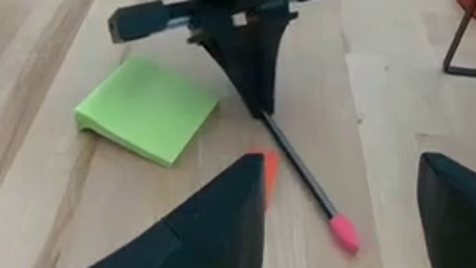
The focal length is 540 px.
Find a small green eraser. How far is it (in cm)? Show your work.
Location: (147, 109)
Edges: (97, 86), (195, 132)
Span in pixels = sqrt((195 - 97)^2 + (132 - 86)^2) = 108 px
Actual span: about 7.6 cm
Distance from the camera = focal length * actual span / span in pixels = 540 * 7.6 / 108 = 38.0 cm
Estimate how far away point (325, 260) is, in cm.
32.2
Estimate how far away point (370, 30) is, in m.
0.53
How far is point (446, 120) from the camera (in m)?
0.44
